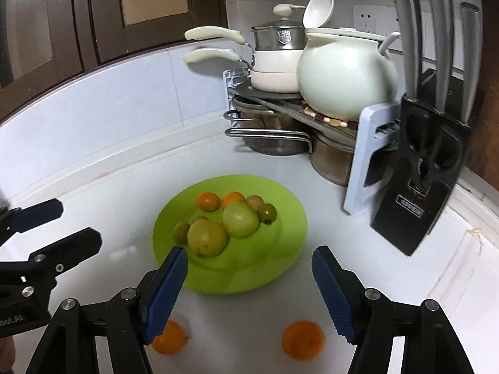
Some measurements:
[request] I need the black knife block seen at x=409, y=209 at the yellow-green fruit seen at x=207, y=235. Do I move it left or right in the picture?
Options: right | left
[reply] left
[request] Quick check: is the yellow-green fruit seen at x=207, y=235 too wide for fingers that open to 6.4 centimeters?
Options: Yes | No
[reply] No
